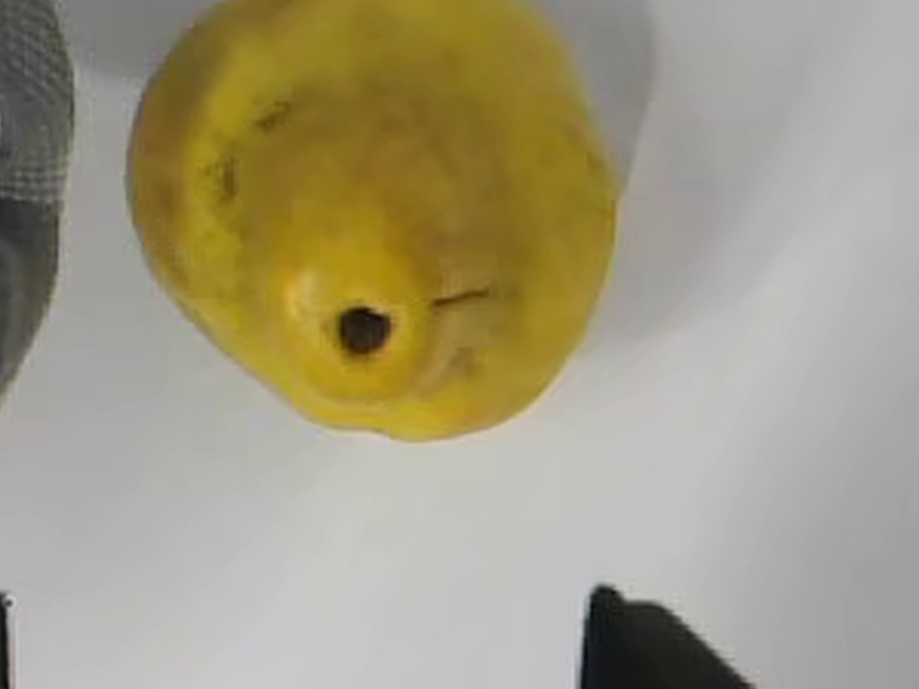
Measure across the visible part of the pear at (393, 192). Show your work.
True span ~ 7.3 cm
Edges: (189, 32), (583, 341)
Apparent span = sqrt((583 - 189)**2 + (341 - 32)**2) = 501 px
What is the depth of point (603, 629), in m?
0.113
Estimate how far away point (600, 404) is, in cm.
25.8
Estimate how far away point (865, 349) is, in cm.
24.9
